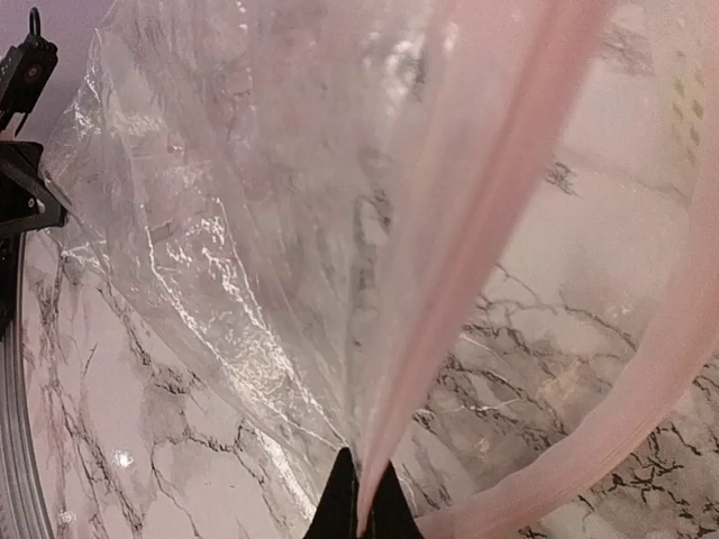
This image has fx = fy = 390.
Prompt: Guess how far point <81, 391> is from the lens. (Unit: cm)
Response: It's 21.2 centimetres away.

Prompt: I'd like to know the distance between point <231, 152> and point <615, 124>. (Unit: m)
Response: Close to 0.211 metres.

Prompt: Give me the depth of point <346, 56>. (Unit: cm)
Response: Roughly 22.4 centimetres.

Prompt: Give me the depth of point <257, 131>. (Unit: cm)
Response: 22.6 centimetres.

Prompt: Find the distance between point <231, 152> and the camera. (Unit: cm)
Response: That's 22.7 centimetres.

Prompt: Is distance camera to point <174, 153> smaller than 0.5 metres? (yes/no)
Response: Yes.

